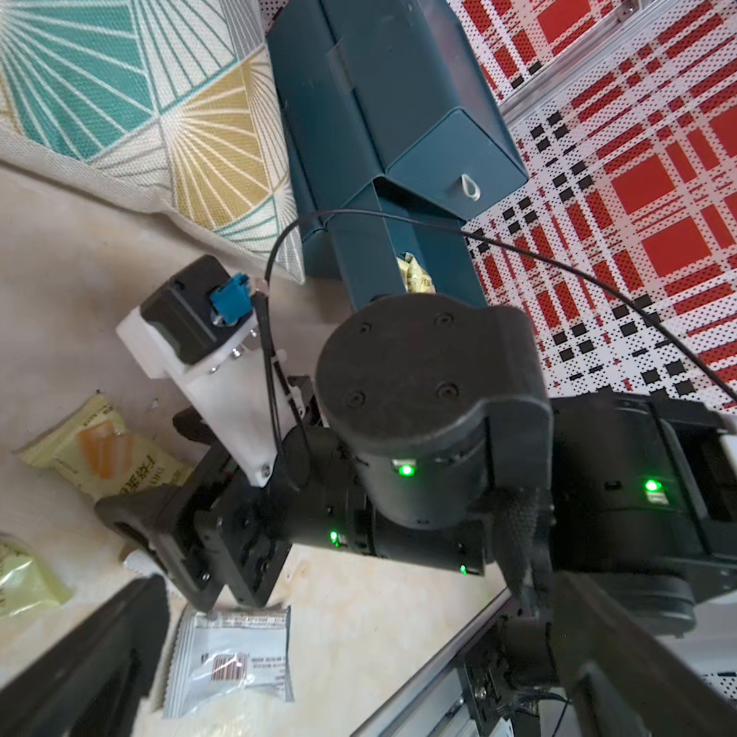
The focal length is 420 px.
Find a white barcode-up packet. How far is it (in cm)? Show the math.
Position in the image: (232, 646)
Opposite edges: (171, 662), (287, 656)
Size in the image = sqrt((287 - 171)**2 + (662 - 656)**2) = 116 px
Actual size ~ 7.3 cm
Depth = focal length * actual size / size in the image = 420 * 7.3 / 116 = 26.4 cm
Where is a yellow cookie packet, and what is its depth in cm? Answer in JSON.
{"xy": [101, 456], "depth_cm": 25.0}
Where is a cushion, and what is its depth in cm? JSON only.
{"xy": [121, 96], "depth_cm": 22.2}
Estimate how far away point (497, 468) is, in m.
0.13
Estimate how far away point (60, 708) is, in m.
0.07
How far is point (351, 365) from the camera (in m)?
0.13
